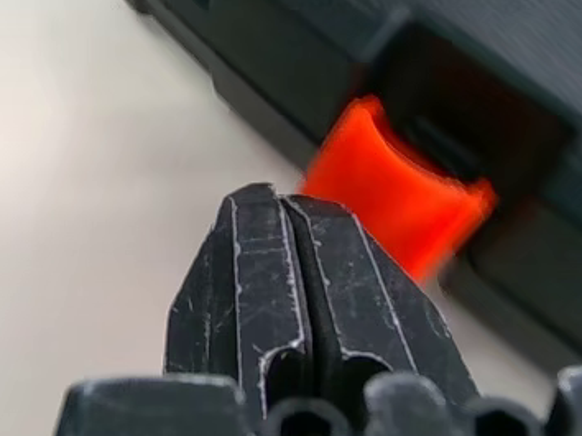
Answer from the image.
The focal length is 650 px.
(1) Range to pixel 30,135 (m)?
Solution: 0.169 m
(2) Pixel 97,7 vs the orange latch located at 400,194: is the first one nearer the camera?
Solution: no
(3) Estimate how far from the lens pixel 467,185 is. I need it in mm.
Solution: 122 mm
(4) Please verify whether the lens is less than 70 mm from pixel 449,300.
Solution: no
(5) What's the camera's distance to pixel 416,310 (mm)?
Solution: 70 mm
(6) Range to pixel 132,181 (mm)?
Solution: 167 mm
